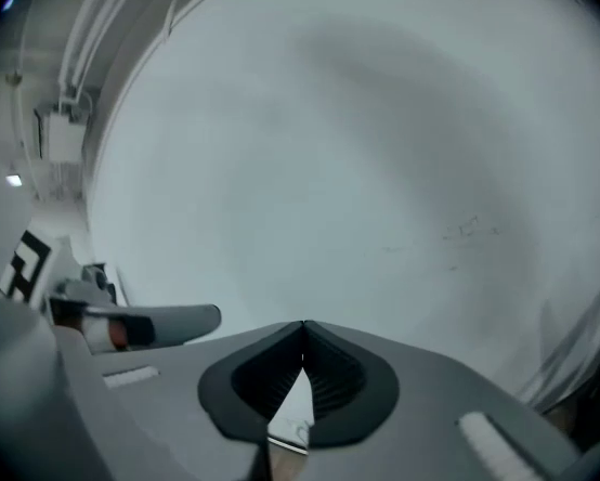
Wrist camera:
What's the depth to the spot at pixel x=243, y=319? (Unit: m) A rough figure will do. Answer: 0.39m.
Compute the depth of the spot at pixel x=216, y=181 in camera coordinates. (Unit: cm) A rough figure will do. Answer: 32cm.
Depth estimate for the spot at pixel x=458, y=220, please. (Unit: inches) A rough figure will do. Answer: 7in.
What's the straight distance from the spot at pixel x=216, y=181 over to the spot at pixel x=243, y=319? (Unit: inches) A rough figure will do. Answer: 13in.
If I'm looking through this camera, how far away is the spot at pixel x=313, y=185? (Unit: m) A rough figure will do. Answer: 0.25m.
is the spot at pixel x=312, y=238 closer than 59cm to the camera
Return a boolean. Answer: True
